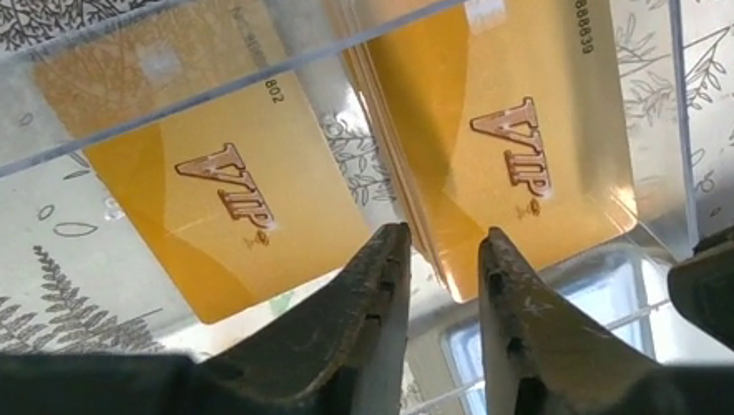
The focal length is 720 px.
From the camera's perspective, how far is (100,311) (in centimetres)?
21.0

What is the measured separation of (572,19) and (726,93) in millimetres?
103

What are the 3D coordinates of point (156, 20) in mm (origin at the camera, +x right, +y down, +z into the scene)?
(-48, -44, 169)

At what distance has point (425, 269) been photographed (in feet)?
0.746

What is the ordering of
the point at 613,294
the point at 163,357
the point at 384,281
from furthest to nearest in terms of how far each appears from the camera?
the point at 613,294, the point at 384,281, the point at 163,357

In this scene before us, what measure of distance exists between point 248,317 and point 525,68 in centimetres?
11.8

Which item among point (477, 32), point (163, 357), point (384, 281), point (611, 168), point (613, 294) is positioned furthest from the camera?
point (613, 294)

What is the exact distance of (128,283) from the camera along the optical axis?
0.207 metres

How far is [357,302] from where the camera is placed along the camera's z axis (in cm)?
10.0

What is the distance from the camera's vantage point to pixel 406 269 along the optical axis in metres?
0.130

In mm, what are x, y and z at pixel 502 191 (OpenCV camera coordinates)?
(32, -4, 167)

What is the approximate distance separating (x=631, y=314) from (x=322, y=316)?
0.604 feet

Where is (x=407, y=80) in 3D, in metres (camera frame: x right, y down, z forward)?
(0.009, -0.026, 0.145)

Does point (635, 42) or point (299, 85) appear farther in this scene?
point (635, 42)

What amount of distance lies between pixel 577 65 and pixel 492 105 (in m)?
0.021

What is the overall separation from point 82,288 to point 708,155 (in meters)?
0.196

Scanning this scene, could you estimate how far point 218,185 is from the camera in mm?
187

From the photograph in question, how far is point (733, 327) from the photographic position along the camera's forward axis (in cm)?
13.2

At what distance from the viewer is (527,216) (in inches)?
6.81

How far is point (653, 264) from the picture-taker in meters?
0.238

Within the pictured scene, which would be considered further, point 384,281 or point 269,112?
point 269,112

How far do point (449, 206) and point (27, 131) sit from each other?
0.333 ft

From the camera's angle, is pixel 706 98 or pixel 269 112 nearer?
pixel 269 112
